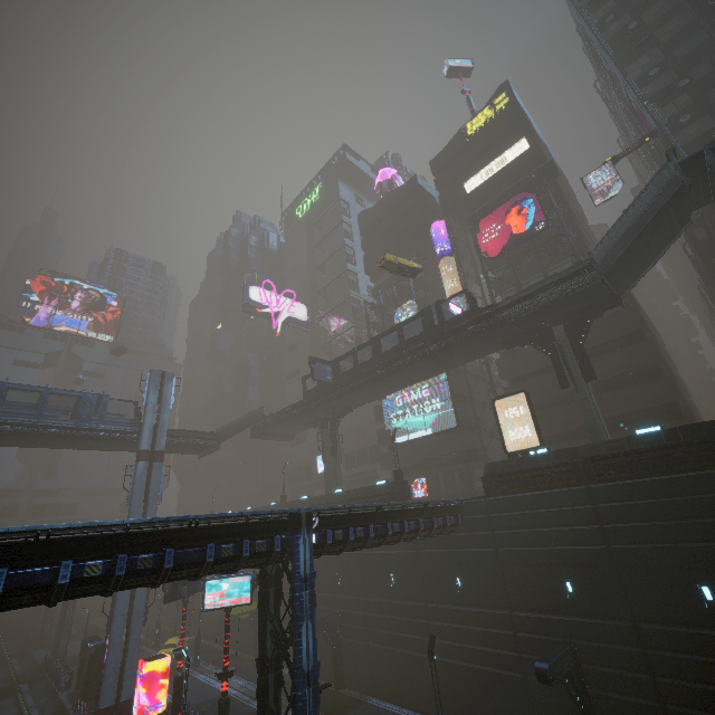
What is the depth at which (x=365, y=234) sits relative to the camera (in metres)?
57.0

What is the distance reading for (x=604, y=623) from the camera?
1708 centimetres

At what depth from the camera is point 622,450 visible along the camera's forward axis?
18469 millimetres

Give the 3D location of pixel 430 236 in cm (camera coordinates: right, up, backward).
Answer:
(1015, 1682, -4959)

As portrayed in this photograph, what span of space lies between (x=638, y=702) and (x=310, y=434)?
5142 centimetres

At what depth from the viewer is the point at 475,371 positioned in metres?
43.3

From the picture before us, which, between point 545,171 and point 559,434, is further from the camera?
point 545,171

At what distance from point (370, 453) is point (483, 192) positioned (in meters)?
36.9

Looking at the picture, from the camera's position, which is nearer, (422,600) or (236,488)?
(422,600)

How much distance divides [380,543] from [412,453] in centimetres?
2237

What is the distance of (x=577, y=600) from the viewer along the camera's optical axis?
18234mm

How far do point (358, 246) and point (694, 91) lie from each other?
5033cm

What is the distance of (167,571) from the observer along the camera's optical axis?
1146 centimetres

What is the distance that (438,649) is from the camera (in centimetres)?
2262

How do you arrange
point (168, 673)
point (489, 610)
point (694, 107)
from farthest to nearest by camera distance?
point (168, 673), point (694, 107), point (489, 610)

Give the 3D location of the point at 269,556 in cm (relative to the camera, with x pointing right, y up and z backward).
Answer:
(-346, -786, -1409)

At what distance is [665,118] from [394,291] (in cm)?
2867

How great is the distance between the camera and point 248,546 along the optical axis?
13.3 m

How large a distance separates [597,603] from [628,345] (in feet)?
65.9

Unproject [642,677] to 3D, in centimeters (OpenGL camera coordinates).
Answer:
(1259, -1412, -1577)

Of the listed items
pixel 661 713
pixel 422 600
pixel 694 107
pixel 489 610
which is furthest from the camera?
pixel 694 107

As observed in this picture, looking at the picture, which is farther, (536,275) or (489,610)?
(536,275)

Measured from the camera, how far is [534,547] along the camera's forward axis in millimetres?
20016
